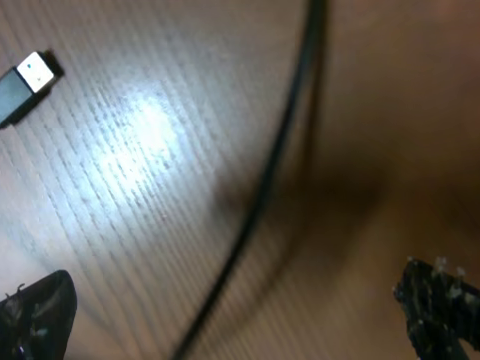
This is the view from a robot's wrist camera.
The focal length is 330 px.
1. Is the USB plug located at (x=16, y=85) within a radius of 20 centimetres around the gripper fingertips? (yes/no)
yes
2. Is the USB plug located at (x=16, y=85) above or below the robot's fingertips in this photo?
above
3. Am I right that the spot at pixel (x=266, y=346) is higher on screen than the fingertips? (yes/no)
no
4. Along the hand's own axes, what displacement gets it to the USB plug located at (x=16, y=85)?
left: 9.0 centimetres, up: 5.1 centimetres and forward: 6.7 centimetres
